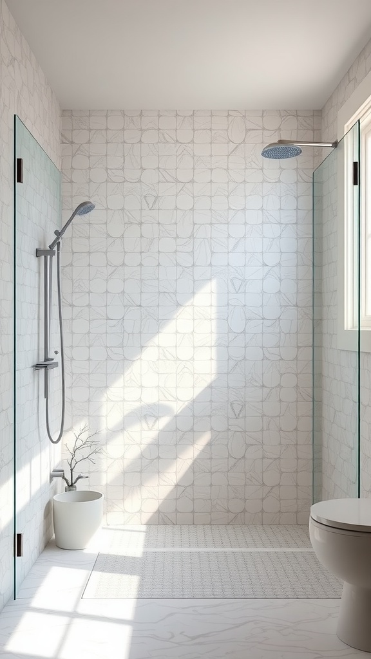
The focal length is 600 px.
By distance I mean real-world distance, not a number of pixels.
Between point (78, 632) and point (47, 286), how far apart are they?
1.68 m

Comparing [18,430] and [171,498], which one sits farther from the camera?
[171,498]

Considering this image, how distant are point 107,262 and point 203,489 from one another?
59.5 inches

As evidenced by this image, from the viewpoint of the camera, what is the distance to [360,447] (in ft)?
9.07

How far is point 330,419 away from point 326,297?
0.63m

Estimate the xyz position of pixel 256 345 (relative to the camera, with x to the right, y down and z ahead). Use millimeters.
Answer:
(439, 97, 3715)

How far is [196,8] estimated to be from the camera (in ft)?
8.51

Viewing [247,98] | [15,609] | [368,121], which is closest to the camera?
[15,609]

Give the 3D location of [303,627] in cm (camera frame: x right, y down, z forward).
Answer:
(45, 114, 230)

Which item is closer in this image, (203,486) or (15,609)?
(15,609)

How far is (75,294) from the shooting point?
12.1 feet

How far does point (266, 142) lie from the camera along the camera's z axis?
3748 millimetres

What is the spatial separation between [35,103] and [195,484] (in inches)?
92.3

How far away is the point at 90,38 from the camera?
2873mm

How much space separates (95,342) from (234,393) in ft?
2.97

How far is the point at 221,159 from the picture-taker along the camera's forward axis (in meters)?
3.73

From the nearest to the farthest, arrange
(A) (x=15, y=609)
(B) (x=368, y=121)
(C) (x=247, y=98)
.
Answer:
(A) (x=15, y=609), (B) (x=368, y=121), (C) (x=247, y=98)

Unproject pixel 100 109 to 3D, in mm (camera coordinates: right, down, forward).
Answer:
(-521, -1357, 3709)

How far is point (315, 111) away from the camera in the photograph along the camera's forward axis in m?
3.74

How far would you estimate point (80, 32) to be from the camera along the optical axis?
2814 millimetres

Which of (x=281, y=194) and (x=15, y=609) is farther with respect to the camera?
(x=281, y=194)

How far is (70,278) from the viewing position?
3684 mm

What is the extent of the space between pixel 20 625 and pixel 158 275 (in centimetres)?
206
